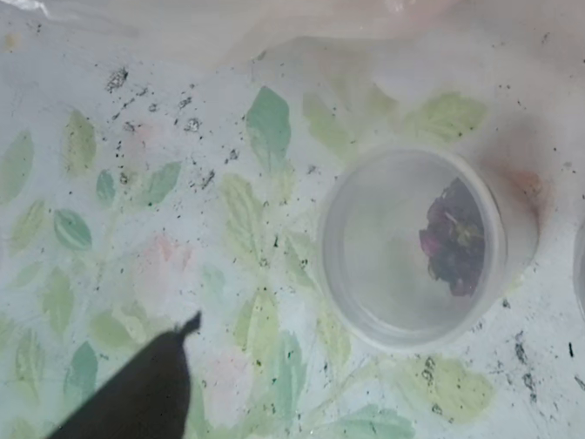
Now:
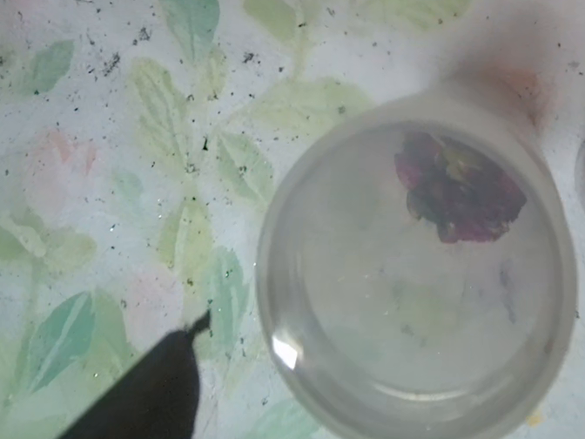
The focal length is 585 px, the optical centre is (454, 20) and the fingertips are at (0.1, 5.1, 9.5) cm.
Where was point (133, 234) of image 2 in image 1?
[215, 321]
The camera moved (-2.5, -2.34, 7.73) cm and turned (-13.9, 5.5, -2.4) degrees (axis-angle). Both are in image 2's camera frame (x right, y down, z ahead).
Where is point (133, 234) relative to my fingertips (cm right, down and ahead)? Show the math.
In image 1: (215, 321)
Lens distortion: small, but non-square pixels can throw off triangulation
Depth ≈ 28.6 cm
Right of the camera ≈ -15.7 cm
Down from the camera ≈ 9.7 cm
From the fingertips = (right, down, depth) − fingertips = (-15.7, 9.7, 28.6) − (0.1, 5.1, 9.5) = (-15.8, 4.6, 19.1) cm
Would closing now pinch that exact spot? no
